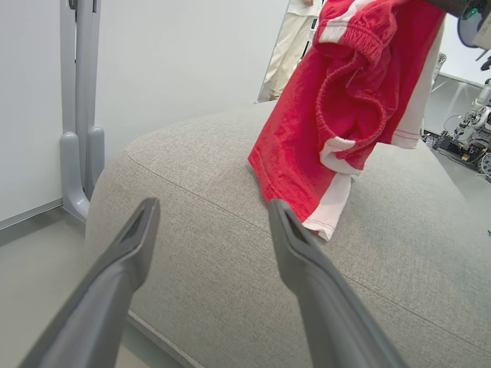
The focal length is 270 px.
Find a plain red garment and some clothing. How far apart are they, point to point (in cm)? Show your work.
Plain red garment: at (341, 107), depth ≈ 27.1 cm
Clothing: at (293, 35), depth ≈ 235.6 cm
Offset in the image plane ≈ 141.6 cm
Depth offset = 235.6 - 27.1 = 208.5 cm
Distance = √(offset in the image plane² + depth offset²) = √(141.6² + 208.5²) = 252.0 cm
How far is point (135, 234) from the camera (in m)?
0.085
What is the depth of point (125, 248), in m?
0.079
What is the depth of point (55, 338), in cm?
5.6
